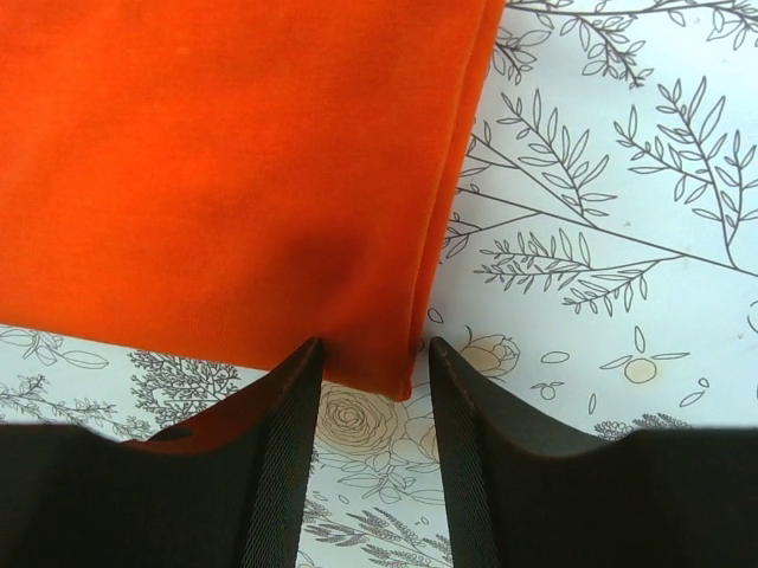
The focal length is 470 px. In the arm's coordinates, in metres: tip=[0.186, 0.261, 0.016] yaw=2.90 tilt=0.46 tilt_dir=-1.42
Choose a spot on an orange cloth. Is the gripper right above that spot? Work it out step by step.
Orange cloth: pixel (230, 170)
Spot straight below the gripper: (375, 349)
Gap right in the picture ≈ -0.038 m
Gap up in the picture ≈ 0.057 m
Picture right, in the arm's axes = (cos(yaw), sin(yaw)) = (cos(2.90), sin(2.90)) = (-0.971, 0.239)
Picture up, in the arm's axes = (-sin(yaw), cos(yaw)) = (-0.239, -0.971)
Move = gap right × picture right + gap up × picture up = -0.038 × (-0.971, 0.239) + 0.057 × (-0.239, -0.971) = (0.023, -0.064) m
Target = tip + move = (0.186, 0.261) + (0.023, -0.064) = (0.209, 0.197) m
Length of the move = √(0.023² + (-0.064)²) = 0.068 m
Lined up (within 0.02 m)? 0.068 ≥ 0.02, so no
